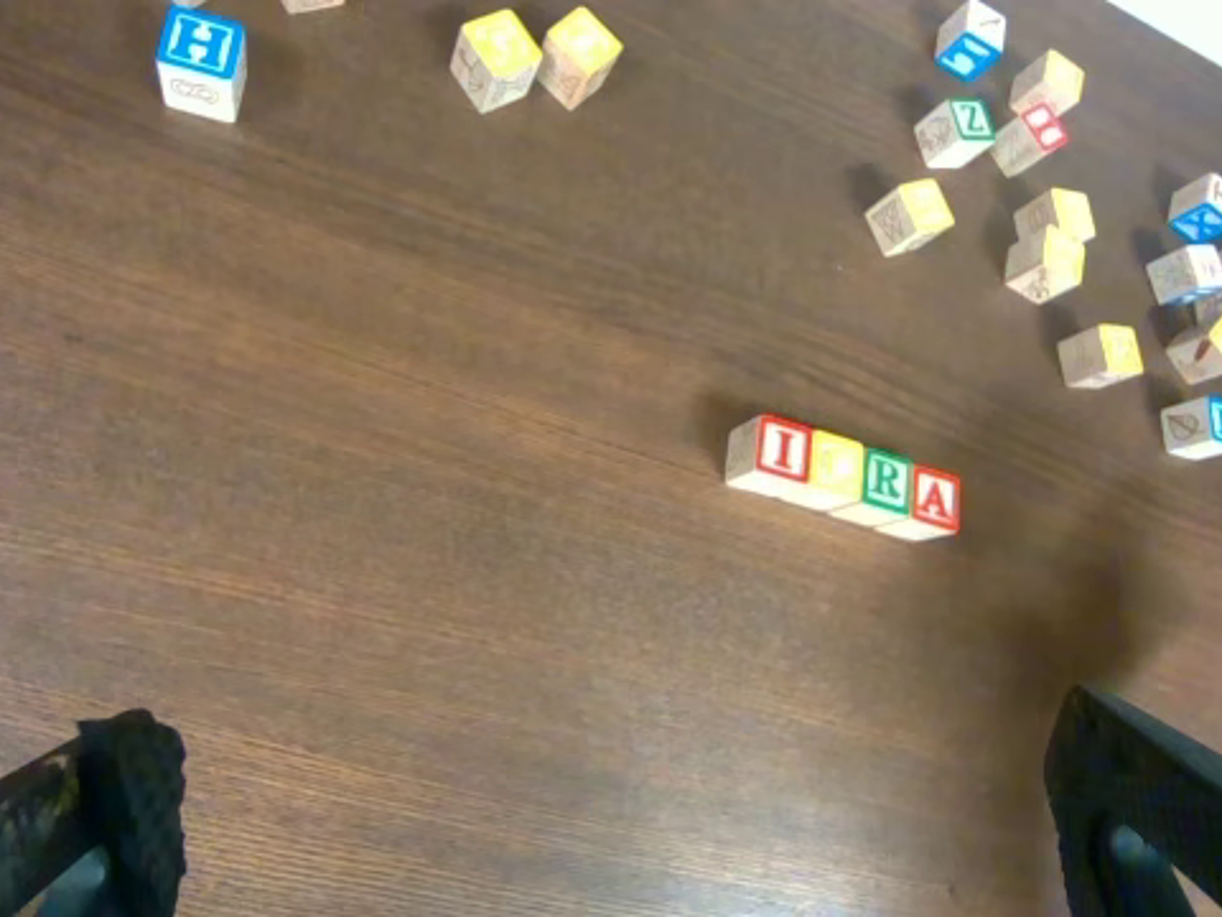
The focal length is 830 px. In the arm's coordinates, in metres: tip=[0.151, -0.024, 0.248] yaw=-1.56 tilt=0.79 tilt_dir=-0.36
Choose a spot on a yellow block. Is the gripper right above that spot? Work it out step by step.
Yellow block: pixel (512, 49)
Where the gripper would land: (364, 704)
Gap right in the picture ≈ 0.043 m
Gap up in the picture ≈ 0.304 m
Picture right, in the arm's axes = (cos(yaw), sin(yaw)) = (cos(-1.56), sin(-1.56)) = (0.011, -1.000)
Picture up, in the arm's axes = (-sin(yaw), cos(yaw)) = (1.000, 0.011)
Move = gap right × picture right + gap up × picture up = 0.043 × (0.011, -1.000) + 0.304 × (1.000, 0.011) = (0.304, -0.040) m
Goal = tip + move = (0.151, -0.024) + (0.304, -0.040) = (0.455, -0.064) m
Distance to move = √(0.304² + (-0.040)²) = 0.307 m
Lined up (within 0.02 m)? 0.307 ≥ 0.02, so no
